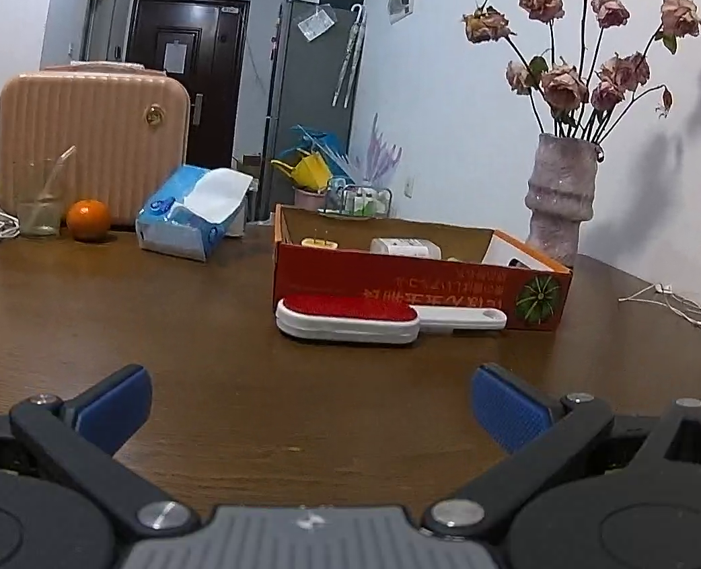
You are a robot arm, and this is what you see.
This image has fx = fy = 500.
Operator: Which one is deeper in the image, the point at (223, 69) or the point at (299, 109)?
Robot: point at (223, 69)
Operator: Estimate the real-world distance between the point at (299, 109) and the point at (223, 69). In feet, please. Just the number.
Robot: 6.2
Operator: I'd like the distance from the camera to the point at (153, 460). In feet, please. Just the number.
Robot: 0.8
Operator: So which is further, the point at (352, 372) or the point at (268, 14)?
Robot: point at (268, 14)
Operator: Please give distance of the point at (153, 460) from the point at (268, 14). In feet, please. Just the number.
Robot: 16.5
